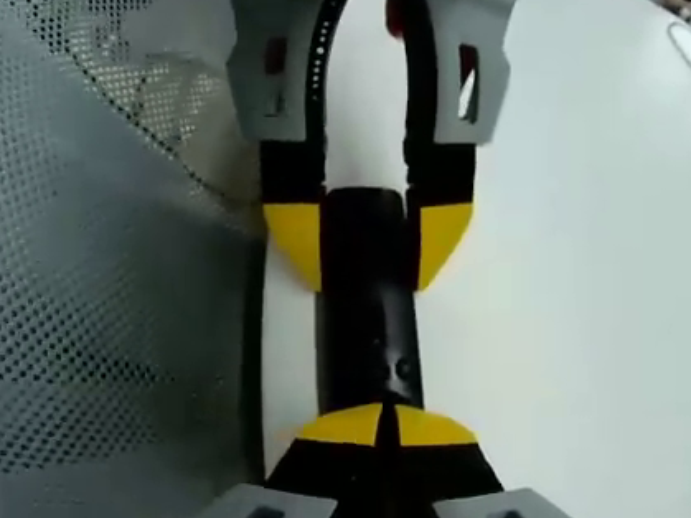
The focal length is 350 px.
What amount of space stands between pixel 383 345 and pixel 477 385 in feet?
0.16

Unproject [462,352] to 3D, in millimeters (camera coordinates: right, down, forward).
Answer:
(52, 43, 149)

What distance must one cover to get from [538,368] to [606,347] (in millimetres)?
47

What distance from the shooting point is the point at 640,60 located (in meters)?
0.27

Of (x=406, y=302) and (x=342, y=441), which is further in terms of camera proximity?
(x=406, y=302)

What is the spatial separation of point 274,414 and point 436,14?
0.532ft

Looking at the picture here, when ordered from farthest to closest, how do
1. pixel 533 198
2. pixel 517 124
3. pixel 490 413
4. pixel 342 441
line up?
pixel 517 124
pixel 533 198
pixel 490 413
pixel 342 441

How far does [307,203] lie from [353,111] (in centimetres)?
10.9

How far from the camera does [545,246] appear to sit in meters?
0.17

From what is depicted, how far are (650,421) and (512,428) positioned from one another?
9.8cm

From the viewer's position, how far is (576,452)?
126mm

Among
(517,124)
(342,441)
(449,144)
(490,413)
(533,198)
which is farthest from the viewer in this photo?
(517,124)

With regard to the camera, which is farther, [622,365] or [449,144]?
[622,365]

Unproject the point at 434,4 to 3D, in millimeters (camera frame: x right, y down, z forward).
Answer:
(25, -77, 83)

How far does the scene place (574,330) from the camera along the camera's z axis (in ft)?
0.49

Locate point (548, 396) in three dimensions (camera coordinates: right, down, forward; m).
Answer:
(0.095, 0.069, 0.139)

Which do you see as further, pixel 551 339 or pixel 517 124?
pixel 517 124

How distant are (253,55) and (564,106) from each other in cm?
24.0

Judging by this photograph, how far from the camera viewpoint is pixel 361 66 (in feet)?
0.72

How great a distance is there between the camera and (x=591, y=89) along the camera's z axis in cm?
22.6

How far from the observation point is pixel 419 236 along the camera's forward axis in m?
0.13

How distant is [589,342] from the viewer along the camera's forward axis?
147 mm

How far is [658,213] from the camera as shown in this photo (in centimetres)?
17.8
